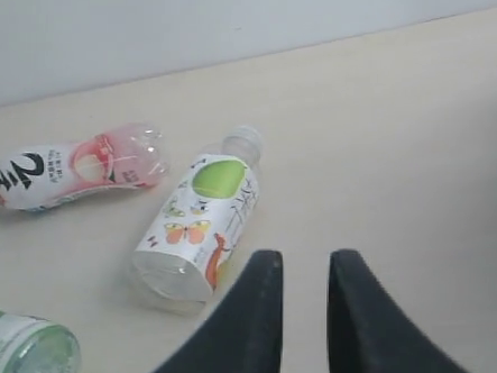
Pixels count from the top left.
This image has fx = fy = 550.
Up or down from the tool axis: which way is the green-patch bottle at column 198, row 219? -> down
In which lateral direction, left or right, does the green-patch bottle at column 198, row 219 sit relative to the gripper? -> left
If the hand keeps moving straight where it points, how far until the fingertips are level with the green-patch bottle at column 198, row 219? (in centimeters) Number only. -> 29.3
